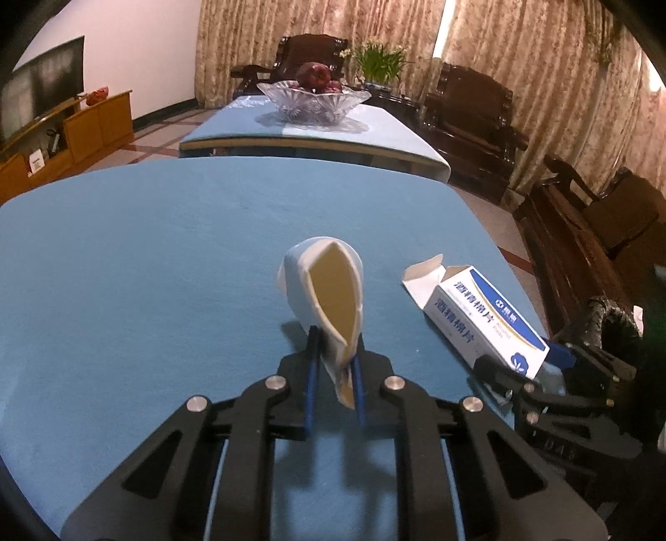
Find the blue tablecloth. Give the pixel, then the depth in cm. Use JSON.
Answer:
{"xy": [145, 249], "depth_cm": 19.1}

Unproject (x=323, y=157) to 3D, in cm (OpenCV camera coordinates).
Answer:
(-2.0, -22.1, 45.4)

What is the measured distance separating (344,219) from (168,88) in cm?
364.7

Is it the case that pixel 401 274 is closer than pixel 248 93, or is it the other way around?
pixel 401 274

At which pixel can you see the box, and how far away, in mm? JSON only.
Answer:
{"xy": [487, 320], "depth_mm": 154}

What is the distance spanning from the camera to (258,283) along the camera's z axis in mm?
188

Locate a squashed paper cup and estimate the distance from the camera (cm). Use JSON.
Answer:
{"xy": [328, 286], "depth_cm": 9.9}

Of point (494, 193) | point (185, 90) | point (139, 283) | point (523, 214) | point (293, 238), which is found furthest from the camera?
point (185, 90)

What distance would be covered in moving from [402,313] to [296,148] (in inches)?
15.12

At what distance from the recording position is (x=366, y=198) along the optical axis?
0.297 m

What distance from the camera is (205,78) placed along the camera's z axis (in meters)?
2.363

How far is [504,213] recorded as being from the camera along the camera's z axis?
1.559 metres

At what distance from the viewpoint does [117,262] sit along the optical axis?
0.572 ft

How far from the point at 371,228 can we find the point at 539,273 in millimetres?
1336

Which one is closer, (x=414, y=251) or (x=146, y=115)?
(x=414, y=251)

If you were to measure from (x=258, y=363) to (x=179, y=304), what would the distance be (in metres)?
0.077

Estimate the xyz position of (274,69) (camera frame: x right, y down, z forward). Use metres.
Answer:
(-0.611, -2.075, 1.933)

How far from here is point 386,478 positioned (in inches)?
4.20

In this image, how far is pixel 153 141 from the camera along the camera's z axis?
67.38 inches

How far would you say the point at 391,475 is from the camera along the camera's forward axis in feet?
0.356

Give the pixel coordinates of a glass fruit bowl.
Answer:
(314, 99)
